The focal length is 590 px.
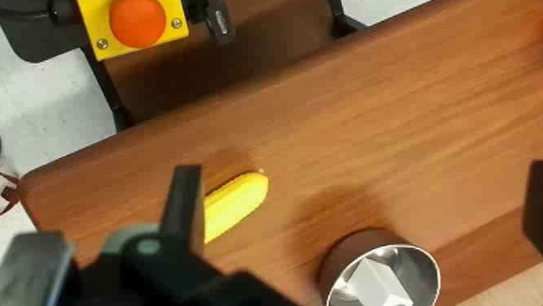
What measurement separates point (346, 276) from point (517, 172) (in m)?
0.226

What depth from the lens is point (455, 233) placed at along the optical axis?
2.208 feet

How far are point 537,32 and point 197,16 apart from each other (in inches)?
13.62

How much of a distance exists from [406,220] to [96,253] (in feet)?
1.045

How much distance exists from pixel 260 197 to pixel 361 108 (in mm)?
125

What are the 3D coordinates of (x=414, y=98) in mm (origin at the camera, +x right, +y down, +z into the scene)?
(137, -52, 570)

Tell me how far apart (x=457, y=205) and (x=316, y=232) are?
16.7cm

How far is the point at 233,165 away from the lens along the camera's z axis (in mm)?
528

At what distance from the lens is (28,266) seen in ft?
0.346

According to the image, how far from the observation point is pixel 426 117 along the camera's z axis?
0.585 metres

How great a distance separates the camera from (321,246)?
61.4cm

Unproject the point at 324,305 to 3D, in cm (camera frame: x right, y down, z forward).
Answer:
(5.4, 15.6, 62.1)

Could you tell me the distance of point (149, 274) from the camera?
107mm

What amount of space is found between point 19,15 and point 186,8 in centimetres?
13.1

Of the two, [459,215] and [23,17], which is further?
[459,215]

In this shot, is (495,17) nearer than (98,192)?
No

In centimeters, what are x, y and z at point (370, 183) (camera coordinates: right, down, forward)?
(9.9, 3.0, 59.6)

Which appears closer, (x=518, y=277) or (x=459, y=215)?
(x=459, y=215)

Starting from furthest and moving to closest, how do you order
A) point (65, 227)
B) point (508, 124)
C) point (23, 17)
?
point (508, 124) → point (65, 227) → point (23, 17)

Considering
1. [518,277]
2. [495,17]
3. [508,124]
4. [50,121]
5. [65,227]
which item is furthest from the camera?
[50,121]

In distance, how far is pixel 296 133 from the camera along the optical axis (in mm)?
536

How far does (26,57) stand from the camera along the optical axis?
1.550ft

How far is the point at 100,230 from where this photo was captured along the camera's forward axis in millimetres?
514
